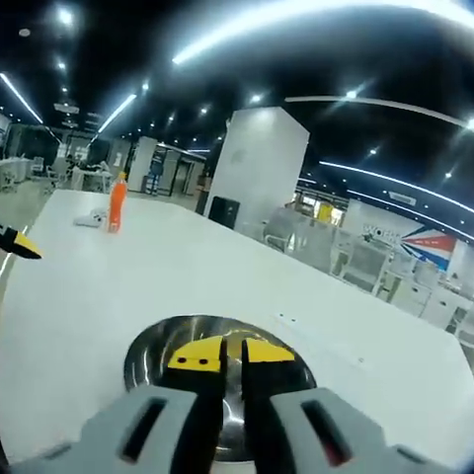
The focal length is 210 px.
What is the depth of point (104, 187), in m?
4.518
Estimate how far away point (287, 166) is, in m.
3.301
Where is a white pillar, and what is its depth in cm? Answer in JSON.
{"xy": [259, 167], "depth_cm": 293.2}
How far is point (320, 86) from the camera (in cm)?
213.8
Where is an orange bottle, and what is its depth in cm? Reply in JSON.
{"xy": [118, 192], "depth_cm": 68.0}
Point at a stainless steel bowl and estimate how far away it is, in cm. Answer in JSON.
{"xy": [151, 350], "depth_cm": 17.9}
